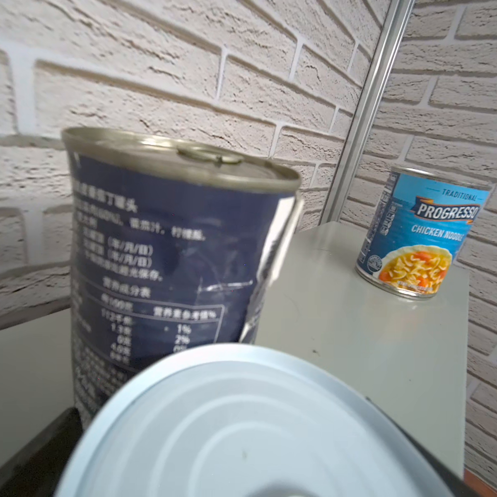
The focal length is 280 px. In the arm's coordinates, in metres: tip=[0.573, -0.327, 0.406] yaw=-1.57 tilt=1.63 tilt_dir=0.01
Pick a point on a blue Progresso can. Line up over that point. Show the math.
Blue Progresso can: at (428, 206)
Going straight down, the gripper lands at: (218, 421)
Offset right in the image ≈ 0.191 m
Offset up in the image ≈ 0.189 m
Image right, in the arm's axes = (cos(yaw), sin(yaw)) = (cos(-1.57), sin(-1.57)) = (0.001, -1.000)
Image up, in the arm's axes = (-sin(yaw), cos(yaw)) = (1.000, 0.001)
Move = offset right · image right + offset up · image up = 0.191 · (0.001, -1.000) + 0.189 · (1.000, 0.001) = (0.189, -0.191) m
Goal = tip + move = (0.573, -0.327) + (0.189, -0.191) = (0.762, -0.518) m
Length of the move = √(0.189² + (-0.191)²) = 0.269 m
Lined up before the move (within 0.02 m)? 0.269 ≥ 0.02, so no
